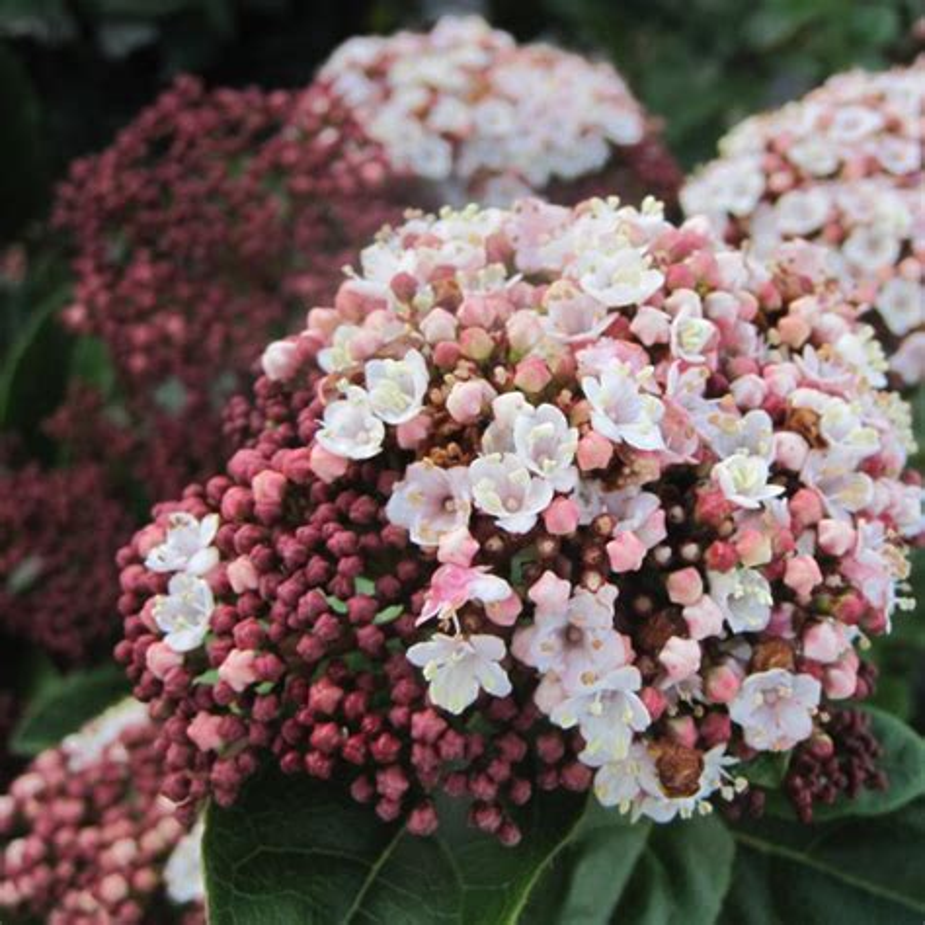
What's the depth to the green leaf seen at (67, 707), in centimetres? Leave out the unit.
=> 24.8
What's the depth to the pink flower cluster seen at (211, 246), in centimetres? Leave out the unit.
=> 24.9
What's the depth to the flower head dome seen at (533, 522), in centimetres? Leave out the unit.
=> 18.0
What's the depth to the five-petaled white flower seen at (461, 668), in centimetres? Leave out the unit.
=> 18.1
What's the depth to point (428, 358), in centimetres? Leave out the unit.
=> 19.3
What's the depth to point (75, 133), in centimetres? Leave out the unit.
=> 32.1
